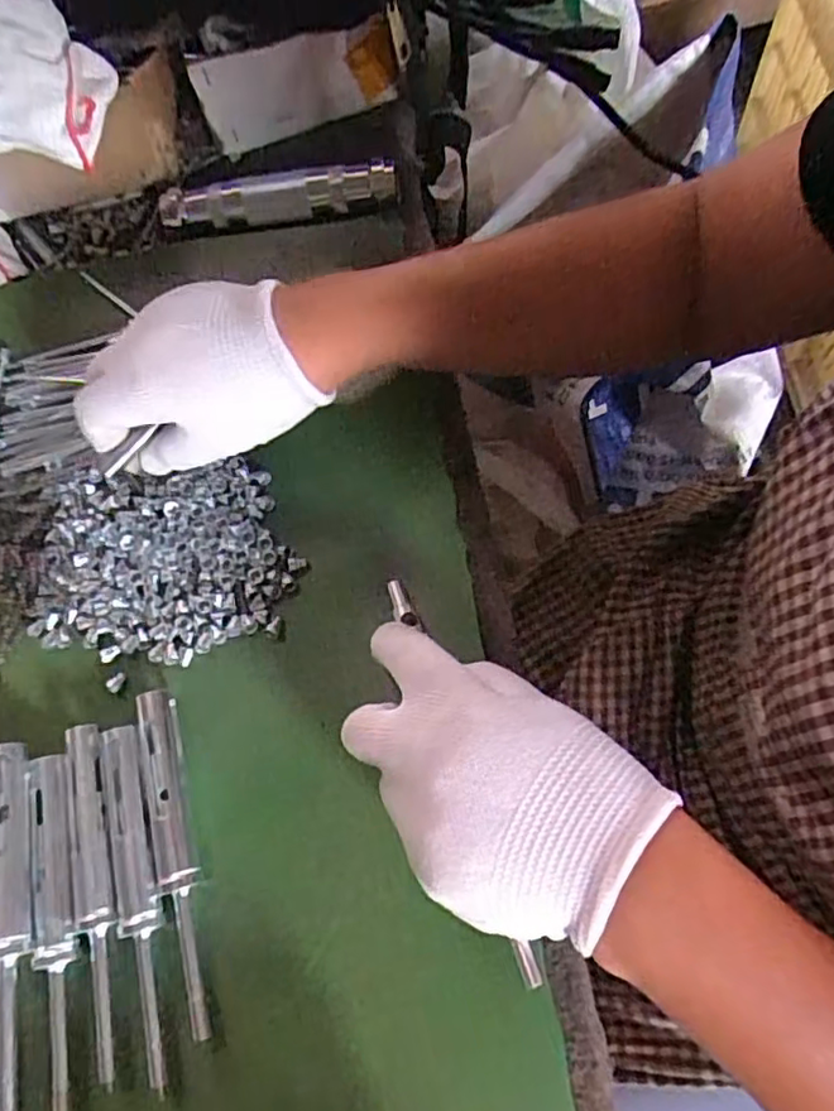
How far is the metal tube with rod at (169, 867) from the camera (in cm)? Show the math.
Edges: (152, 691), (197, 1042)
Physical span parallel to the image plane ≈ 15.6 cm
Span in pixels = sqrt((197 - 152)^2 + (1042 - 691)^2) = 354 px
Focal length ≈ 730 px
Distance from the camera = focal length * physical span / span in pixels = 730 * 15.6 / 354 = 32.2 cm
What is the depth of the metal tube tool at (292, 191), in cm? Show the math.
Edges: (159, 214), (397, 182)
Physical span parallel to the image plane ≈ 14.3 cm
Span in pixels = sqrt((397 - 159)^2 + (214 - 182)^2) = 240 px
Distance from the camera = focal length * physical span / span in pixels = 730 * 14.3 / 240 = 43.5 cm
